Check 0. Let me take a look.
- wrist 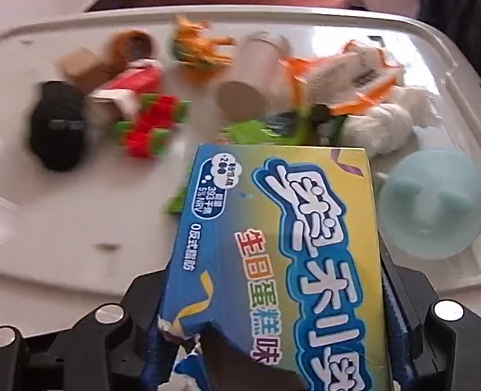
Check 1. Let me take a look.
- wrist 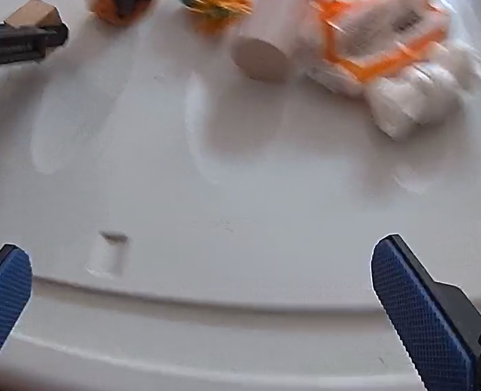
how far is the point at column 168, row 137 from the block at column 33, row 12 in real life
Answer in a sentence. My estimate is 0.15 metres.
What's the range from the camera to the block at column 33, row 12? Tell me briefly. Looks like 0.28 metres.
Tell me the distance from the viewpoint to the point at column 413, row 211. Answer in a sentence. The depth is 0.23 metres.
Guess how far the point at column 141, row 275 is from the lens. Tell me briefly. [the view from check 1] Approximately 0.22 metres.
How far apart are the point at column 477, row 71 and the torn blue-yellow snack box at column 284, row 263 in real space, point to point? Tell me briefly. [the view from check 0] About 0.40 metres, straight-line.
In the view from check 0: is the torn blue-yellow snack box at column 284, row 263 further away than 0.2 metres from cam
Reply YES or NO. NO
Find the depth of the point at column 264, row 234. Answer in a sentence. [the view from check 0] It's roughly 0.09 metres from the lens.
